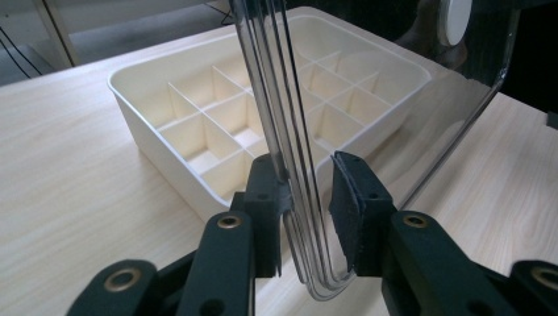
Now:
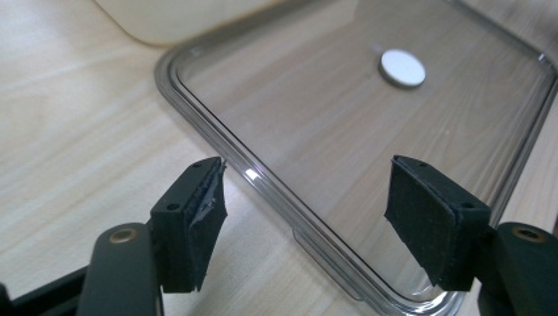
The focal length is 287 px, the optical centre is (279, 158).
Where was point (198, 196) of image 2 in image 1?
on the gripper
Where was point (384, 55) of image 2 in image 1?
hidden
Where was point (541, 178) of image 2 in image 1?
out of view
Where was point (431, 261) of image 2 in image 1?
on the gripper
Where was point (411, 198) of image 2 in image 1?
on the gripper
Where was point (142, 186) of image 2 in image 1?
out of view
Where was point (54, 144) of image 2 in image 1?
out of view
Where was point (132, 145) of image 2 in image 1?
out of view
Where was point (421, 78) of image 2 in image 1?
hidden
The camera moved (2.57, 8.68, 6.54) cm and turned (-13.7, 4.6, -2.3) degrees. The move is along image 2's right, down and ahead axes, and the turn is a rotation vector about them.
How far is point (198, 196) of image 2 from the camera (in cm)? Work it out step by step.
Same point in image 1: it moves with the camera, so can't triangulate
Estimated depth ≈ 7.6 cm
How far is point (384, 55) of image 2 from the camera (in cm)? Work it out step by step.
Same point in image 1: hidden, so can't triangulate
Estimated depth ≈ 22.2 cm
